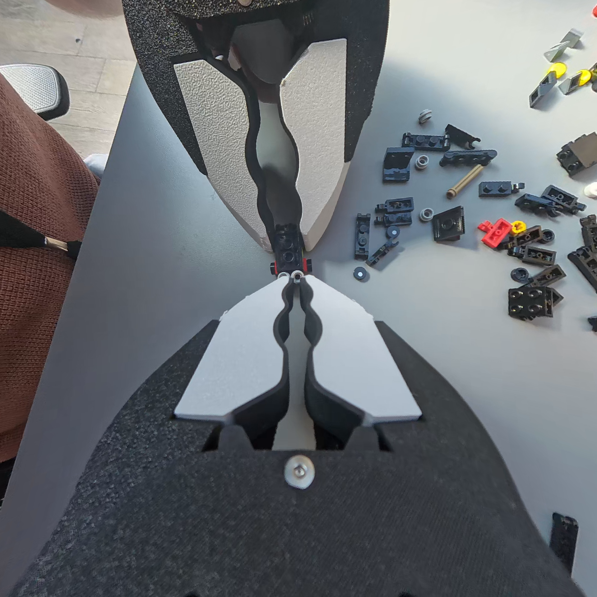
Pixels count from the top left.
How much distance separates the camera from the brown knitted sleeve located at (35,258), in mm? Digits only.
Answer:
191
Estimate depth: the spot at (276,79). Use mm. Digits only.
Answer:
123
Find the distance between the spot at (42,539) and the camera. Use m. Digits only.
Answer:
0.163
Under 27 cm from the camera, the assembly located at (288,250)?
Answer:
yes
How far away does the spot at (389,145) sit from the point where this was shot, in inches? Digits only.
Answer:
6.5
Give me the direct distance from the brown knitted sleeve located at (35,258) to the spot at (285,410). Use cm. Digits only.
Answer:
23.7
